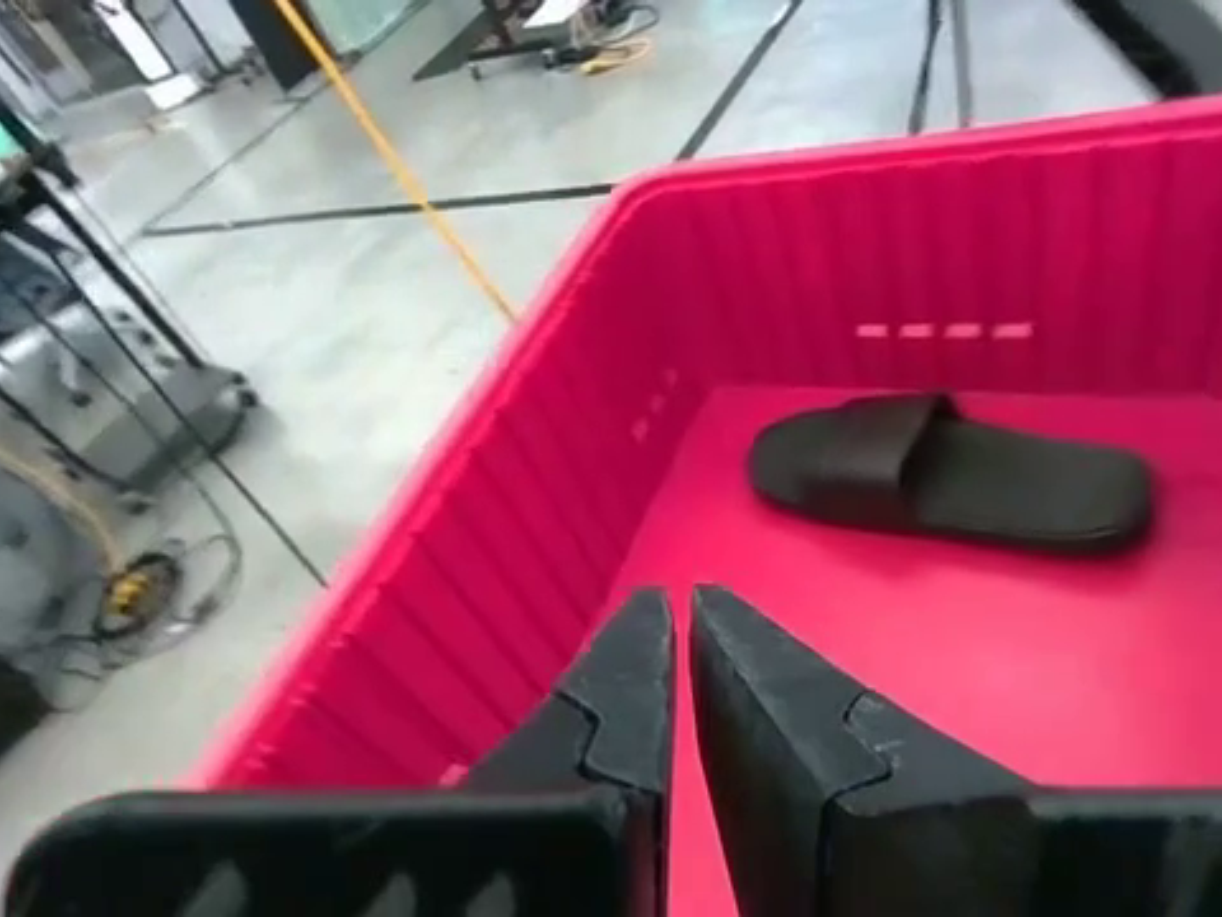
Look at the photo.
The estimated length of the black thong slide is 10 inches.
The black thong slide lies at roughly 21 inches from the camera.
